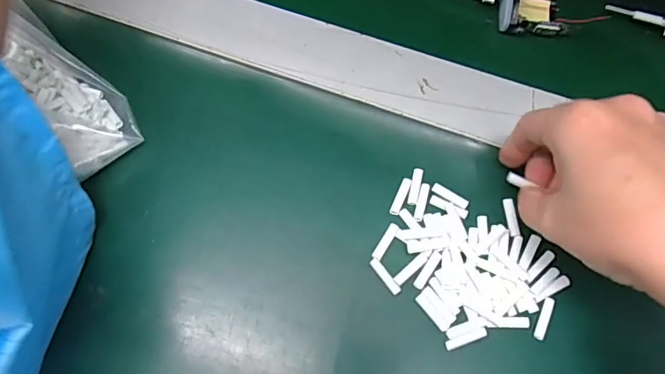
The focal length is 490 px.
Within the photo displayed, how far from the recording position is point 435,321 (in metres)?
0.27

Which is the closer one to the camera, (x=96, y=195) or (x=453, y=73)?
(x=96, y=195)

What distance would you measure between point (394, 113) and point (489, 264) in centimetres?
10.9

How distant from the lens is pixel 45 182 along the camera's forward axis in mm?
228

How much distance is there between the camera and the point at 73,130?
0.29 metres

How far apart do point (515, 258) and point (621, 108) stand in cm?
10.2

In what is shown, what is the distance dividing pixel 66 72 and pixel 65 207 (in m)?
0.11

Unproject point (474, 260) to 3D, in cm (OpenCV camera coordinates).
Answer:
(8.0, 4.1, 27.4)

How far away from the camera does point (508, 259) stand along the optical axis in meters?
0.27

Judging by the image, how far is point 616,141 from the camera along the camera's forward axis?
0.20 m

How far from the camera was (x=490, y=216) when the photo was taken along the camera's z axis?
284 millimetres

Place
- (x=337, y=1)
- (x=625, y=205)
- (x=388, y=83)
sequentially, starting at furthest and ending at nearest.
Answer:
(x=337, y=1)
(x=388, y=83)
(x=625, y=205)

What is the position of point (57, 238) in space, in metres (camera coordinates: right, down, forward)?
(-0.132, 0.025, 0.235)

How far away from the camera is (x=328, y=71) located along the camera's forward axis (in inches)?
12.56

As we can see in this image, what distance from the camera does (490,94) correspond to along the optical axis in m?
0.32

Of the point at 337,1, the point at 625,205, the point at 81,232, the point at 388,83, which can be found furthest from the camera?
the point at 337,1

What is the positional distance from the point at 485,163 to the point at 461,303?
0.284ft

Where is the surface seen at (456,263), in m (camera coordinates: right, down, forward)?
(0.070, 0.043, 0.273)

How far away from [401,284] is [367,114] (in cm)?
10.7

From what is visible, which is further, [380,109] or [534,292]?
[380,109]

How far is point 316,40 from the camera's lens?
0.33m

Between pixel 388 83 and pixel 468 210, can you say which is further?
pixel 388 83

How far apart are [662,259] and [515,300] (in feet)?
0.31
